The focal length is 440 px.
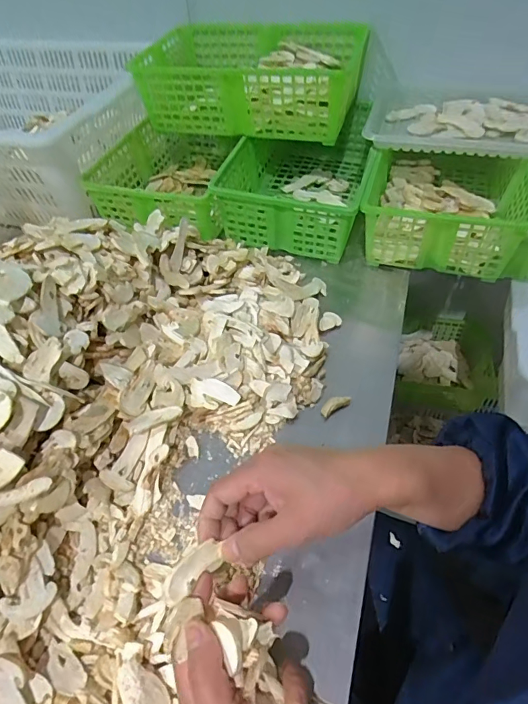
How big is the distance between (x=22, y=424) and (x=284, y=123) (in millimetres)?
576

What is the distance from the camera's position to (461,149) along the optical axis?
2.099ft

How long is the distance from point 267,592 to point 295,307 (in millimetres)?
347

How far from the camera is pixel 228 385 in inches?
19.62

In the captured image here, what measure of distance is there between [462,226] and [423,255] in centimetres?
7.5

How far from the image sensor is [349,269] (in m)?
0.66

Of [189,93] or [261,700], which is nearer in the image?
[261,700]

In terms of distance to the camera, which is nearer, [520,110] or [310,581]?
[310,581]

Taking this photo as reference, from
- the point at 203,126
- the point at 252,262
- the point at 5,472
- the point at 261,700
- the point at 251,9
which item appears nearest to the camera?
the point at 261,700

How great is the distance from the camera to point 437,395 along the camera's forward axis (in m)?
0.99

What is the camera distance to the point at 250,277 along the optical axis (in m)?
0.63

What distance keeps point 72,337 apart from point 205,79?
0.47 meters

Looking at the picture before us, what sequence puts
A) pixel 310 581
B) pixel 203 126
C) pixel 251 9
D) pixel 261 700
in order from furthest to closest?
pixel 251 9
pixel 203 126
pixel 310 581
pixel 261 700

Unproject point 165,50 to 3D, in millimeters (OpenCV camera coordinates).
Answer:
(-175, -538, 781)

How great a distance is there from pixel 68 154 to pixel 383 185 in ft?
1.58

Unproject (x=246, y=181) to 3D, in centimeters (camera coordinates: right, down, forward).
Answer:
(-2.9, -29.0, 74.5)

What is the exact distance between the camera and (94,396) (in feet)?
1.53

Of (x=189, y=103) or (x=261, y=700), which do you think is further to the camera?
(x=189, y=103)

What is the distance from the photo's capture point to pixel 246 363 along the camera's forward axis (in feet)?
1.71

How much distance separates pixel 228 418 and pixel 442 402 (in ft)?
2.29

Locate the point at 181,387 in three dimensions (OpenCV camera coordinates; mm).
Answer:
(-93, 40, 492)

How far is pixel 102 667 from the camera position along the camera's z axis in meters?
0.35

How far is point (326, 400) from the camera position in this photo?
20.13 inches
